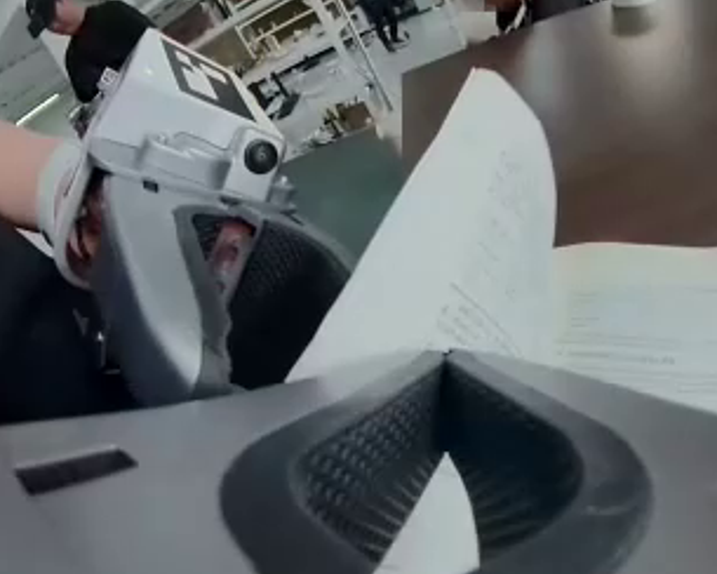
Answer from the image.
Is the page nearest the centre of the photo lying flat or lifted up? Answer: Lifted up
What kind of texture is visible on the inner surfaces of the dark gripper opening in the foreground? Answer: A raised, bumpy grid-like texture
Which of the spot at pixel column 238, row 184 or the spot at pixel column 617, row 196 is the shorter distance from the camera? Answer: The spot at pixel column 238, row 184 is the nearer one.
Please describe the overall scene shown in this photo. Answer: A grey gripper device with a dark opening fills the foreground, and a white sheet of paper rises beyond it beside a brown tabletop. A second grey device with a camera lens and a black-and-white marker is on the left, with a person's arm next to it. In the background, a person in dark clothing and a cap stands in a room with shelving.
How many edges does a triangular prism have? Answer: Nine
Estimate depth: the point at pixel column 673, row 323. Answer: It's 18.1cm away.
